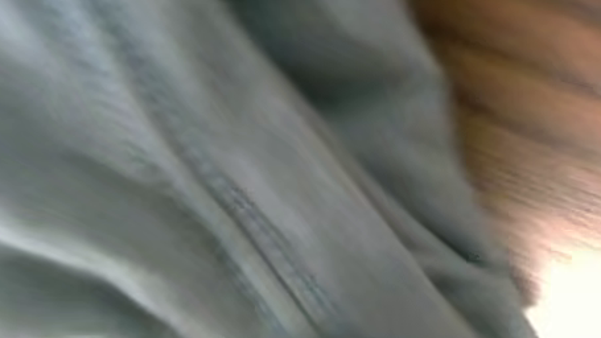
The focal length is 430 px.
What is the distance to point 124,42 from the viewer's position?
69 mm

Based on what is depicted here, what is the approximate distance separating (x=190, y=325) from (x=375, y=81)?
2.14 inches

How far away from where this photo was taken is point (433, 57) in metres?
0.074

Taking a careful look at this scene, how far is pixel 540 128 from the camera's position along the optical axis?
2.89 inches

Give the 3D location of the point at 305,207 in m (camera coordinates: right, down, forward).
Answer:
(0.001, 0.007, 0.072)

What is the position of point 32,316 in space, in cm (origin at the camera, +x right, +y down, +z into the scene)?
(-5.3, 2.9, 8.2)

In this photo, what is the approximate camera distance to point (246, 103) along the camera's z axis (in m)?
0.070

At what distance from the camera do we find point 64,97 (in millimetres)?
75

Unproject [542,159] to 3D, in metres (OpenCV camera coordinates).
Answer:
(0.042, -0.002, 0.075)

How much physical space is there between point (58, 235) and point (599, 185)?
0.096 metres

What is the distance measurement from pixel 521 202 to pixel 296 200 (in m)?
0.041

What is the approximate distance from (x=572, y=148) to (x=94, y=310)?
0.092 m

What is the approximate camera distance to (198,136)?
71mm

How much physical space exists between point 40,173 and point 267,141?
0.141 feet

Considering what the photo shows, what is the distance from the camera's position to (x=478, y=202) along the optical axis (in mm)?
79

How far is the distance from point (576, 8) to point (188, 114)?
2.49 inches

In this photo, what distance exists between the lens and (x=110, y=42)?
70 millimetres

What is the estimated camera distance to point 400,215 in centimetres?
7.6
